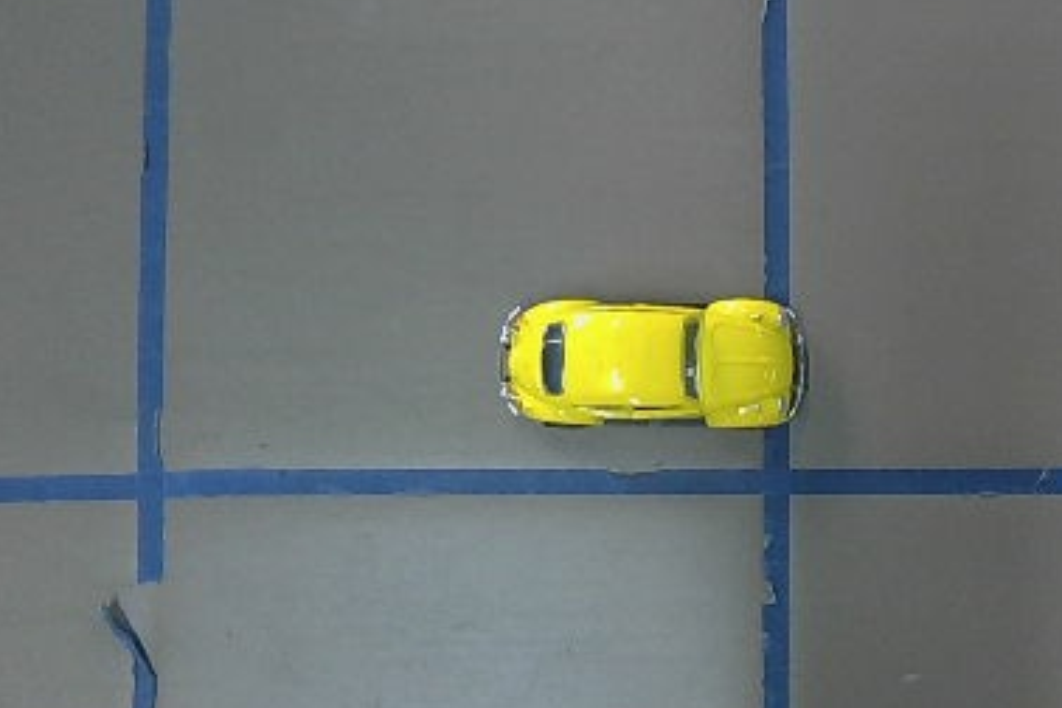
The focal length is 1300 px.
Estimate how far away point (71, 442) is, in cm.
49.8
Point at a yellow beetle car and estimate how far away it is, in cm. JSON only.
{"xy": [726, 366], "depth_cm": 46.3}
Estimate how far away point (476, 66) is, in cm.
50.1
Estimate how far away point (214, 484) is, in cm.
49.8
